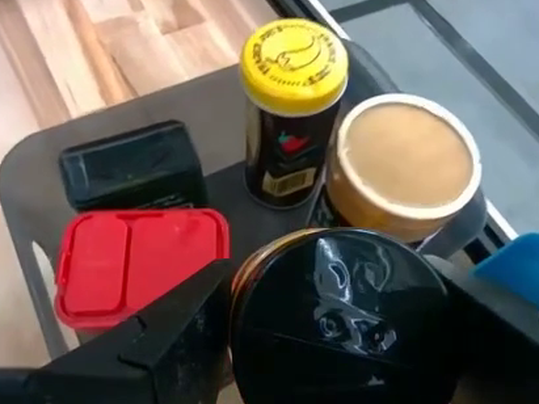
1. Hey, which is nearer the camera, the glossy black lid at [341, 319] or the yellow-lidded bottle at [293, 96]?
the glossy black lid
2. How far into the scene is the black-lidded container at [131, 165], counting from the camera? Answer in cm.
19 cm
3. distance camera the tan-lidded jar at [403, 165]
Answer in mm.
166 mm
